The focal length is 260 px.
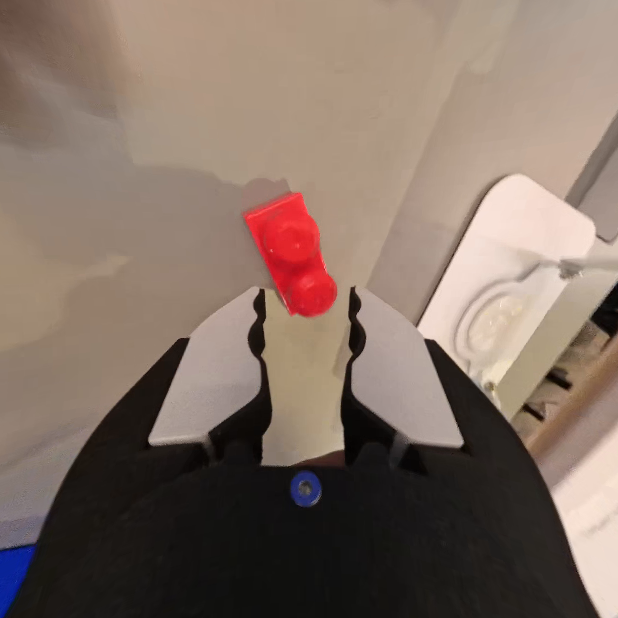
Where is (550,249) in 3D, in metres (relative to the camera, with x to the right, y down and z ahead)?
(0.222, -0.055, 0.238)

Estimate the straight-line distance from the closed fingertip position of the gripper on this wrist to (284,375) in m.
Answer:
0.089

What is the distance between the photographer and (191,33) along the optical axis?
0.352 feet

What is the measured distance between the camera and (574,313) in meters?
0.310

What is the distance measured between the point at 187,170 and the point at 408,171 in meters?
0.130

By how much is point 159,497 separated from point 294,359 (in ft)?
0.504

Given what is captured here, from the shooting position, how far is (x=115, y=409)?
6.8cm

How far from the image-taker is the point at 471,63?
14.9 centimetres

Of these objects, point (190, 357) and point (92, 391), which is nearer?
point (190, 357)

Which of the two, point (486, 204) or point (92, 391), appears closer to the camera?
point (92, 391)

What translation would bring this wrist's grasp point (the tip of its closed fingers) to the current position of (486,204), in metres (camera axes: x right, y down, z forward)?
(0.133, -0.068, 0.049)

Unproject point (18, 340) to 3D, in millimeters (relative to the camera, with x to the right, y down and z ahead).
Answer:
(-150, 16, 134)

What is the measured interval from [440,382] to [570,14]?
0.802 feet

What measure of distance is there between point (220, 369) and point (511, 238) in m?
0.252

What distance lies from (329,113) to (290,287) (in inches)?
3.70

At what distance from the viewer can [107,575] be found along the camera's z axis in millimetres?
39

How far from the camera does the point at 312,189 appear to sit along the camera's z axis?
15.0 centimetres

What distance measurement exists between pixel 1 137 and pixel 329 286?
0.483ft

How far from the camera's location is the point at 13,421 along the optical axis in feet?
0.491

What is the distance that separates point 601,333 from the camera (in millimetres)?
1969

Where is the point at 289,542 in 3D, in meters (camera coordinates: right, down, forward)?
(-0.003, 0.038, 0.043)

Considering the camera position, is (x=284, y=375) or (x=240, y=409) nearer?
(x=240, y=409)

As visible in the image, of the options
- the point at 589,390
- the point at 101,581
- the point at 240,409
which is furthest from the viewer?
the point at 589,390

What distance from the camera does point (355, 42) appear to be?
0.417 feet

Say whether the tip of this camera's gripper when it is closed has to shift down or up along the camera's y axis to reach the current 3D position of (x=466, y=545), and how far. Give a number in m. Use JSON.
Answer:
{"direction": "down", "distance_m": 0.049}

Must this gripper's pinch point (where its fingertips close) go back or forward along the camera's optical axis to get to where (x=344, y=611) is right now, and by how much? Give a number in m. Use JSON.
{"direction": "back", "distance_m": 0.107}

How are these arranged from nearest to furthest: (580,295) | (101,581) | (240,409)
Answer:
(101,581)
(240,409)
(580,295)
